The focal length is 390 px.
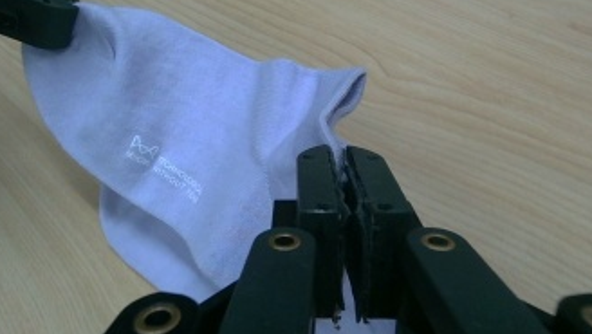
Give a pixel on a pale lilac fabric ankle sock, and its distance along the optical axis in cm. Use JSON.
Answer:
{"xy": [183, 154], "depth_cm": 16.5}

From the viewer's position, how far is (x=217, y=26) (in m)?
0.287

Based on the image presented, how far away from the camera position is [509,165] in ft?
0.641

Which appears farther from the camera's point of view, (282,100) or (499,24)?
(499,24)

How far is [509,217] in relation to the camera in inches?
7.11

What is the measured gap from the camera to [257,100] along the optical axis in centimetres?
15.4

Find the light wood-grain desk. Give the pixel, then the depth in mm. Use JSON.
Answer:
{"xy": [506, 73], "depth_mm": 229}

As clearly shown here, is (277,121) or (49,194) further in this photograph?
(49,194)

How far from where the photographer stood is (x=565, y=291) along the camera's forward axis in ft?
0.526

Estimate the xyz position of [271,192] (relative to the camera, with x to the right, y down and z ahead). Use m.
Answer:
(-0.008, 0.008, 0.129)

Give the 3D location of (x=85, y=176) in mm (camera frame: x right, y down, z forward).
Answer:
(-120, 5, 224)

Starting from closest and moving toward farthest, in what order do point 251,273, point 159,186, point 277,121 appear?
point 251,273
point 277,121
point 159,186

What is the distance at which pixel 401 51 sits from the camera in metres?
0.249

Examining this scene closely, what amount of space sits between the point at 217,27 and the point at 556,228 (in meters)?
0.245

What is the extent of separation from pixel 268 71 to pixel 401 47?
0.435ft

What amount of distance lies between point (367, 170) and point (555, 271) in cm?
12.6

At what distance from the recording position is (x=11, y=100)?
0.268m

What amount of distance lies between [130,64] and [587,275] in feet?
0.695

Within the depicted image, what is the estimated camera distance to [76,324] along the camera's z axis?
0.582 ft
